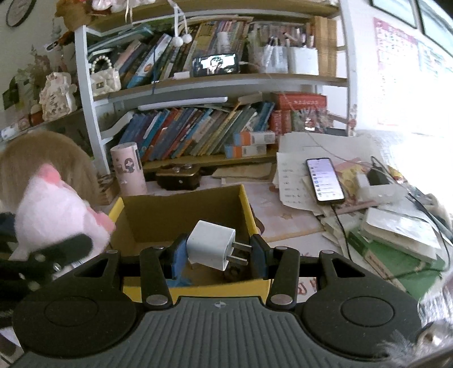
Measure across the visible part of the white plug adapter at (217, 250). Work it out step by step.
Actual span: about 2.8 cm
Endpoints: (213, 268), (223, 226)
Apparent span = sqrt((223 - 213)^2 + (268 - 226)^2) = 43 px
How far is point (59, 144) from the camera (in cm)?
42.9
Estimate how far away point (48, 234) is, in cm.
10.6
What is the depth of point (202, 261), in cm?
12.8
